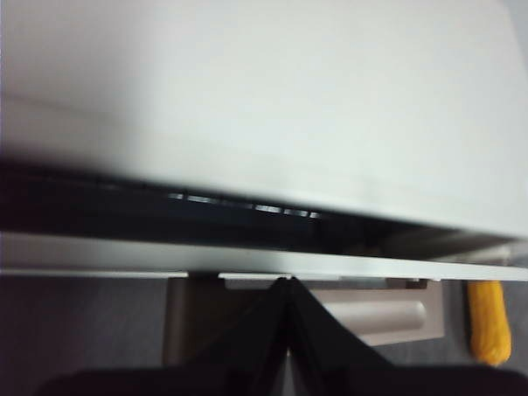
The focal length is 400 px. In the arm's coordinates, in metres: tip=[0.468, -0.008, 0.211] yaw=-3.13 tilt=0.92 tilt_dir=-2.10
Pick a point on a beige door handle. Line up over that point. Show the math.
Beige door handle: at (368, 314)
Going straight down, the gripper lands at: (126, 346)
Gap right in the image ≈ 0.057 m
Gap up in the image ≈ 0.003 m
Image right, in the arm's axes = (cos(yaw), sin(yaw)) = (cos(-3.13), sin(-3.13)) = (-1.000, -0.012)
Image up, in the arm's axes = (-sin(yaw), cos(yaw)) = (0.012, -1.000)
Move = gap right · image right + gap up · image up = 0.057 · (-1.000, -0.012) + 0.003 · (0.012, -1.000) = (-0.057, -0.004) m
New position = tip + move = (0.468, -0.008) + (-0.057, -0.004) = (0.411, -0.012) m
Length of the move = √((-0.057)² + (-0.004)²) = 0.057 m
Lined up before the move (within 0.02 m)? 0.057 ≥ 0.02, so no
